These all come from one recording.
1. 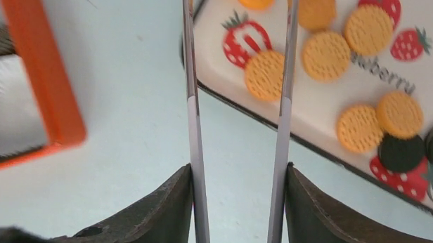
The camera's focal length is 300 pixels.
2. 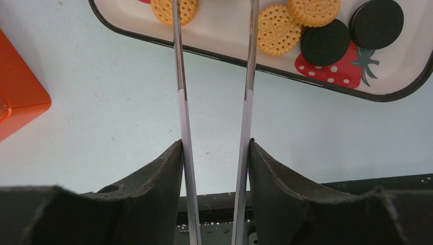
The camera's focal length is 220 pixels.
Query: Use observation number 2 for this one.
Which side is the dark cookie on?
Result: right
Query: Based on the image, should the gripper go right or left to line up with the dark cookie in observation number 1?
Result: right
